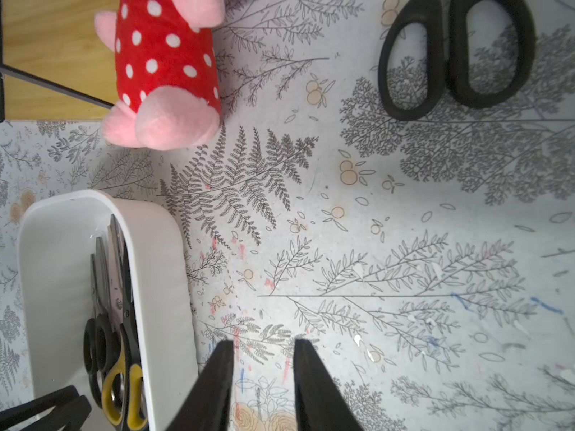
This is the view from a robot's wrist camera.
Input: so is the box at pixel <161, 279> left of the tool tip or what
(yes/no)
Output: yes
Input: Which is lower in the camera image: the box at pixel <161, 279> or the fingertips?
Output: the fingertips
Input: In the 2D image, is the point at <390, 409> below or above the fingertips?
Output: below
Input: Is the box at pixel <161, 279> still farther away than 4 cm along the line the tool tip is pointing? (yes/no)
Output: yes
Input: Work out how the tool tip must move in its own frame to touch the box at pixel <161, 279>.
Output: left by 8.2 cm, down by 4.0 cm, forward by 8.6 cm
